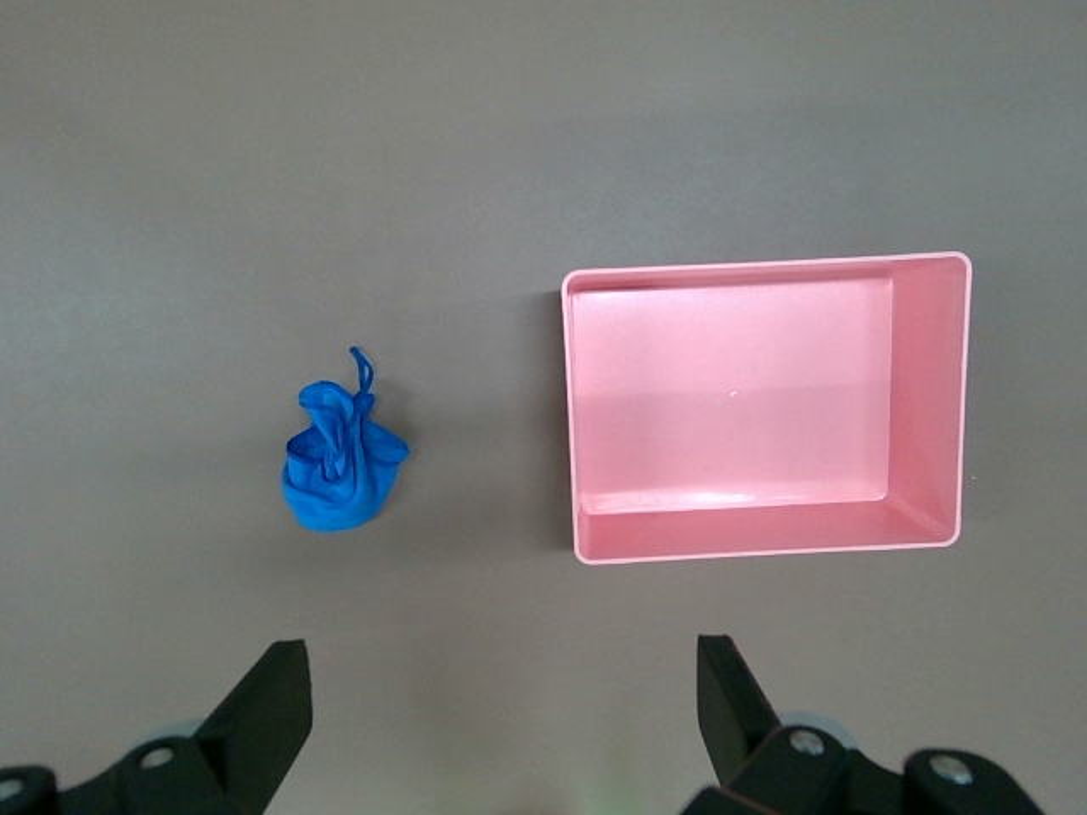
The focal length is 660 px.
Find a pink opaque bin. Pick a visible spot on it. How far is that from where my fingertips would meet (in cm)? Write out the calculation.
Where the fingertips would meet: at (504, 649), depth: about 16.4 cm
Pink opaque bin: at (765, 408), depth: about 61.7 cm
Forward = object depth - fingertip depth = 61.7 - 16.4 = 45.3 cm
Right of the fingertips: about 21.5 cm
Down from the fingertips: about -6.2 cm
Distance = sqrt(forward^2 + right^2 + down^2) = sqrt(45.3^2 + 21.5^2 + (-6.2)^2) = 50.5 cm
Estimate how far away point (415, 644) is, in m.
0.657
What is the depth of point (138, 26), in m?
0.567
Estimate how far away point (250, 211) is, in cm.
59.1
